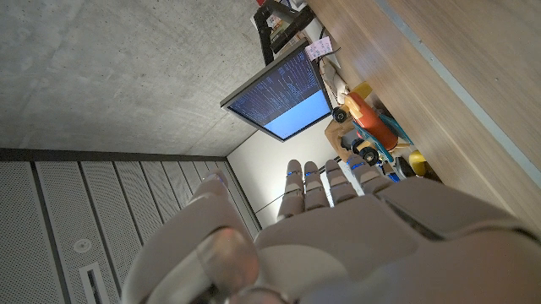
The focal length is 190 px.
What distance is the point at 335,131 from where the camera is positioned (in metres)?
1.717

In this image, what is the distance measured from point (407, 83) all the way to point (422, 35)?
0.105 meters

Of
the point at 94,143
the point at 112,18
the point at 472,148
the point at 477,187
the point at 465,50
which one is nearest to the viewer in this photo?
the point at 465,50

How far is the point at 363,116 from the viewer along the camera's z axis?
0.597 meters

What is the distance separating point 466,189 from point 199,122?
1.775 meters

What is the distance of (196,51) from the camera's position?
115.4 cm

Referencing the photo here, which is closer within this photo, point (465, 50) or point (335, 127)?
point (465, 50)

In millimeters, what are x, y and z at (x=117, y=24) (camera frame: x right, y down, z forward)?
(-701, -570, 851)

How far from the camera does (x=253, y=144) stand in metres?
2.552

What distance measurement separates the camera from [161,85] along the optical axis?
1.222 metres

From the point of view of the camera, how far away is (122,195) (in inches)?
52.20

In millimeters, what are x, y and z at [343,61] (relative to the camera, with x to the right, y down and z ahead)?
(266, -339, 690)

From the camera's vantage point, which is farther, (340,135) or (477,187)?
(340,135)

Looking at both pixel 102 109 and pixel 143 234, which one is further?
pixel 143 234

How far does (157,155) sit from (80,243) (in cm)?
88.2

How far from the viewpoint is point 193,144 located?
1.984 metres

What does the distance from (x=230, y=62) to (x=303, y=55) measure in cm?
89.2

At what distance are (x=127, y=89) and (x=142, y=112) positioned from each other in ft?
0.691

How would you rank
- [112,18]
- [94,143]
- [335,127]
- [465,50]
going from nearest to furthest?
1. [465,50]
2. [112,18]
3. [94,143]
4. [335,127]

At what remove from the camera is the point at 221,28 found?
111.6 centimetres

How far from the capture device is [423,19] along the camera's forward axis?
215 mm

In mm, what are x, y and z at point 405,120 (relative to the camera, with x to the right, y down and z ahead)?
(303, -85, 424)

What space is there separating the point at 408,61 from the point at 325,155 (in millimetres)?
1945
